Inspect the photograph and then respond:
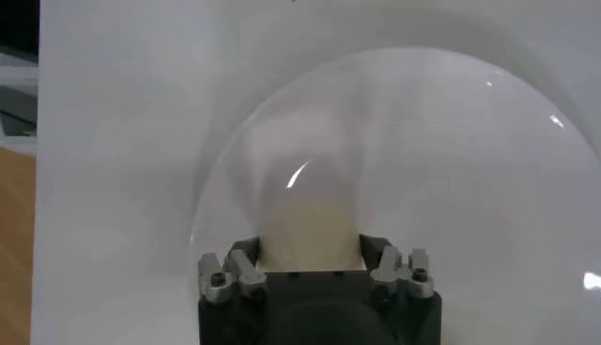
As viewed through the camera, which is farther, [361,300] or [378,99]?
[378,99]

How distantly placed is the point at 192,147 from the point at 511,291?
0.920ft

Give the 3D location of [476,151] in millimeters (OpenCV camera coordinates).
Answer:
(138, -21, 244)

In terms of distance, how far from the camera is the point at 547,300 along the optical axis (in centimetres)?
24.5

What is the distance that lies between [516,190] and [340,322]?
0.20 metres

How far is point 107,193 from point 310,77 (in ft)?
0.61

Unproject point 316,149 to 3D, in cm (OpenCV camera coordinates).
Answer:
(1.1, -2.2, 23.9)

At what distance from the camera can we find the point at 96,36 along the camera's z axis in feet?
0.81

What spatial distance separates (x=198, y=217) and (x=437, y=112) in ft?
0.65

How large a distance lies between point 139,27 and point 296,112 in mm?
149

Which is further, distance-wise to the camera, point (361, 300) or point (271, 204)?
point (271, 204)

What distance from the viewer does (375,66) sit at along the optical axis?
0.23m

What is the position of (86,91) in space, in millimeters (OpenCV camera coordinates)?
(-174, -70, 248)

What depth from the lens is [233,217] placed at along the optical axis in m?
0.23

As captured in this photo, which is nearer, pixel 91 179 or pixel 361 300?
pixel 361 300

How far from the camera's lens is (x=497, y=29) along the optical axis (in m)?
0.26

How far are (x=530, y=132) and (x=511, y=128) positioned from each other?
0.048ft

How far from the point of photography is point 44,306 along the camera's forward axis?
243 mm

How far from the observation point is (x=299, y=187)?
24.0cm

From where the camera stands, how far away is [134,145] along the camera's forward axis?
0.812 feet

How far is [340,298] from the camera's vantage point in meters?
0.14
